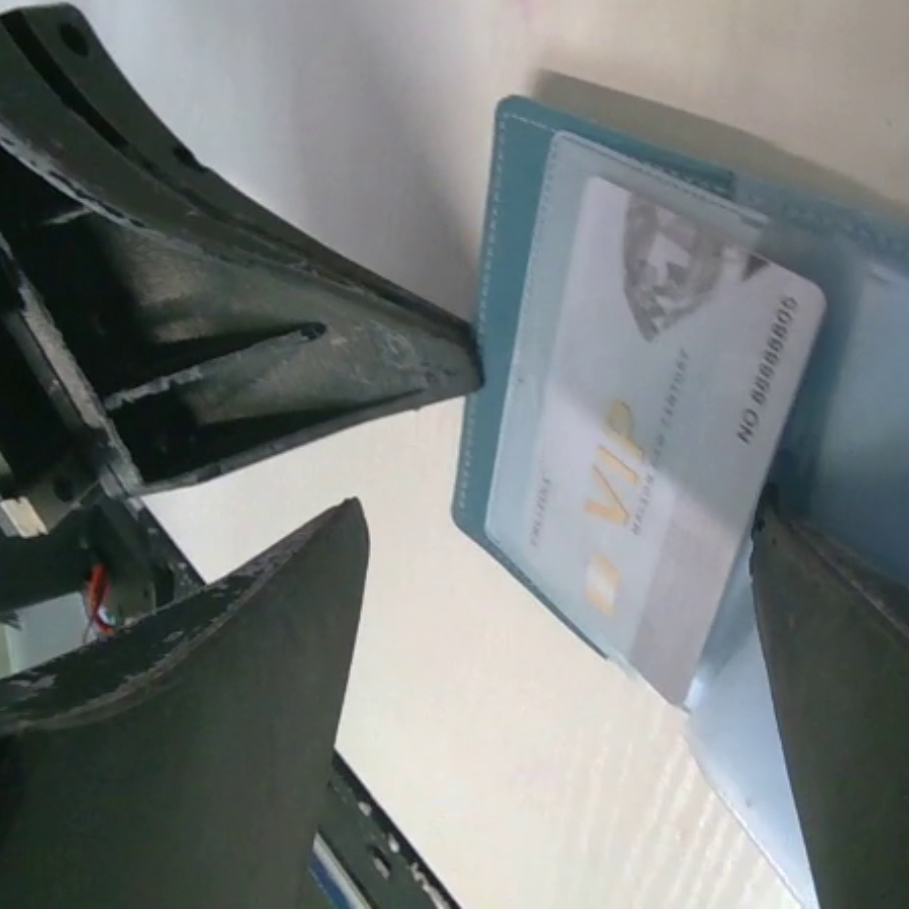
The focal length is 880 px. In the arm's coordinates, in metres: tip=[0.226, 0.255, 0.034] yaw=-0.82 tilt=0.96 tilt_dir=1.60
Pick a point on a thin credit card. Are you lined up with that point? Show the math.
Thin credit card: pixel (652, 381)
Where the gripper would land if lowered straight down: (642, 489)
Error right in the picture ≈ 0.001 m
Error up in the picture ≈ 0.021 m
Picture right, in the arm's axes = (cos(yaw), sin(yaw)) = (cos(-0.82), sin(-0.82)) = (0.682, -0.731)
Picture up, in the arm's axes = (-sin(yaw), cos(yaw)) = (0.731, 0.682)
Move = error right × picture right + error up × picture up = 0.001 × (0.682, -0.731) + 0.021 × (0.731, 0.682) = (0.016, 0.014) m
Target = tip + move = (0.226, 0.255) + (0.016, 0.014) = (0.242, 0.269) m
Distance to move = √(0.016² + 0.014²) = 0.021 m
Lined up (within 0.02 m)? 0.021 ≥ 0.02, so no
